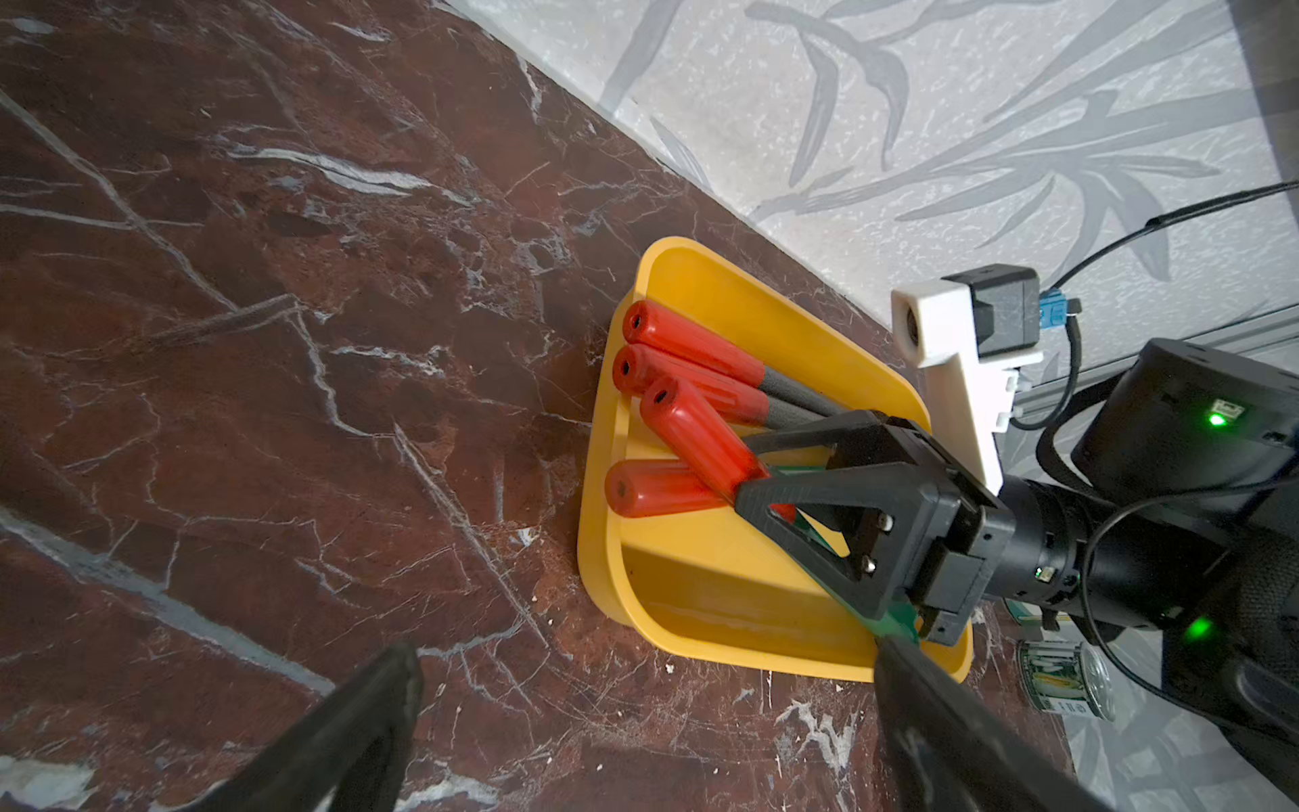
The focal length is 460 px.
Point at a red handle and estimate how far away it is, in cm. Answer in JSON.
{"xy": [647, 486], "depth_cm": 20.9}
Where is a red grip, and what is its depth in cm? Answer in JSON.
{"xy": [660, 328], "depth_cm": 24.4}
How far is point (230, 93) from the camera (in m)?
0.25
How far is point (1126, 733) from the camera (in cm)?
58.9
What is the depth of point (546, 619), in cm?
25.8
